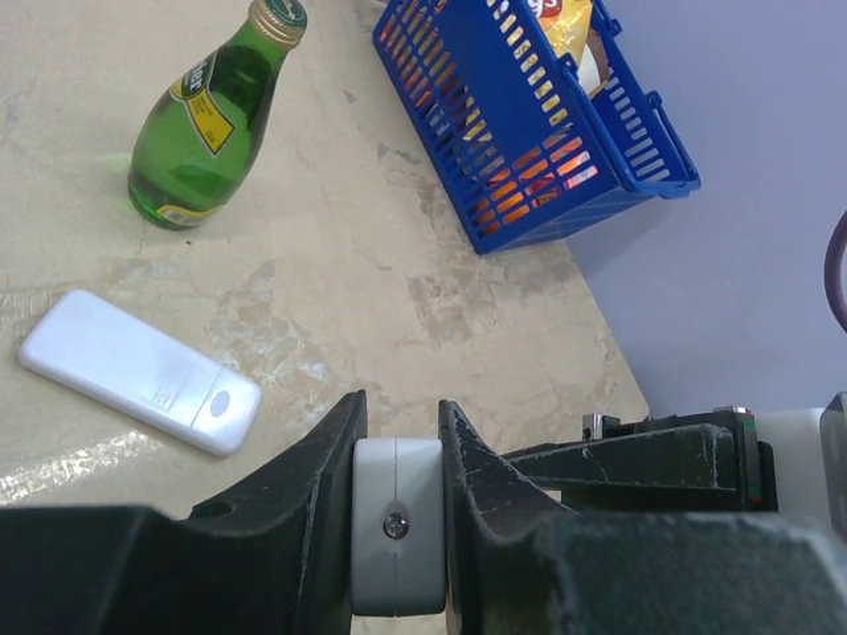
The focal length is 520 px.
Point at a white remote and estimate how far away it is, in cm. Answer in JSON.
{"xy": [95, 349], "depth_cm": 29.8}
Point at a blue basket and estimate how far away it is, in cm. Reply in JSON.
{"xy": [536, 159], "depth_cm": 54.2}
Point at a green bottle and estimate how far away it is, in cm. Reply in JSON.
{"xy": [199, 144], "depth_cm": 30.7}
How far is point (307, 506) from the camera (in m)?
0.074
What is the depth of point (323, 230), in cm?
48.0
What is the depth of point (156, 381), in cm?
31.4
